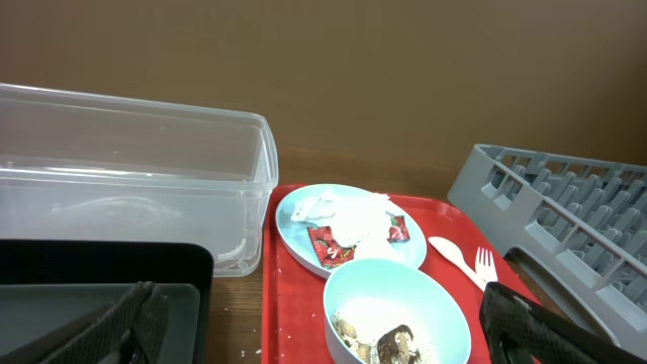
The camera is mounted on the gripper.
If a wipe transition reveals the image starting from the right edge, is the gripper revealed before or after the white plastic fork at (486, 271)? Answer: after
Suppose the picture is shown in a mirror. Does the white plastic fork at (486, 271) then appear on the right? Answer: no
